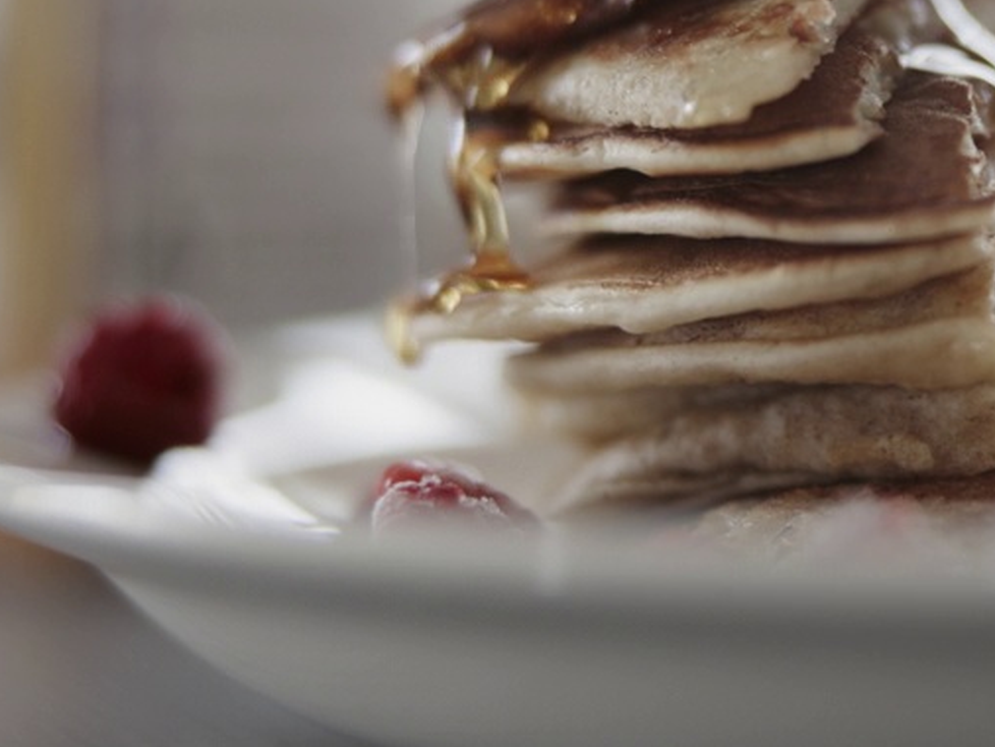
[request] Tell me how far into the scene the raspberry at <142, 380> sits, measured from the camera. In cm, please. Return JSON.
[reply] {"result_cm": 41.5}
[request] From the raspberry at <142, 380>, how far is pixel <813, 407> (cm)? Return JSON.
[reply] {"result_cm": 11.1}
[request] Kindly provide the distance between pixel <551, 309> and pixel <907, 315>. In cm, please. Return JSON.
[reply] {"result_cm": 3.9}
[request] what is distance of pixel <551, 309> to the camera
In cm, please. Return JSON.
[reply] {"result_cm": 34.6}
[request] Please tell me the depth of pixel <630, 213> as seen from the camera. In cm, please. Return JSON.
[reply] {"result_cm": 34.6}
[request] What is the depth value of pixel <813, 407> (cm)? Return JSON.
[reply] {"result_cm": 35.1}
